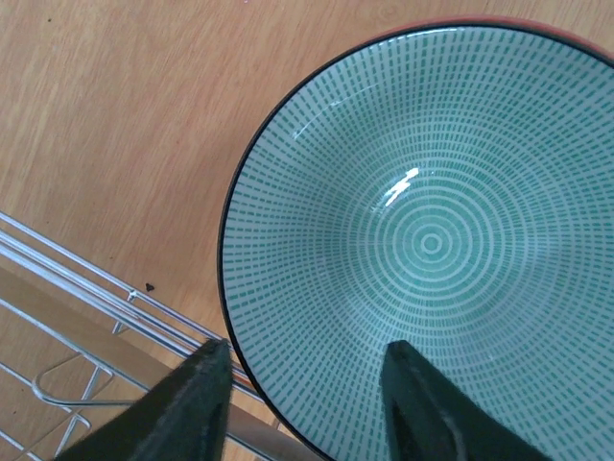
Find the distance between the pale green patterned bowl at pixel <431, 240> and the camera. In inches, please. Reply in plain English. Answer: From the lens, the pale green patterned bowl at pixel <431, 240> is about 5.3 in away.
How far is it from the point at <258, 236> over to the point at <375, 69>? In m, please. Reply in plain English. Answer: The actual distance between the point at <258, 236> and the point at <375, 69> is close to 0.052 m.
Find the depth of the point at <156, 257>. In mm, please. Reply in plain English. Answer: The range from the camera to the point at <156, 257> is 214 mm.
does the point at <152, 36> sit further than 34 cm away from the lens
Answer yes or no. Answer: no
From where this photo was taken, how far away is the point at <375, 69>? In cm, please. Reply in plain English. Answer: The estimated depth of the point at <375, 69> from the camera is 9.3 cm.
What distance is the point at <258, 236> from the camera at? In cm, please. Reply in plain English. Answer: From the viewpoint of this photo, the point at <258, 236> is 10.1 cm away.
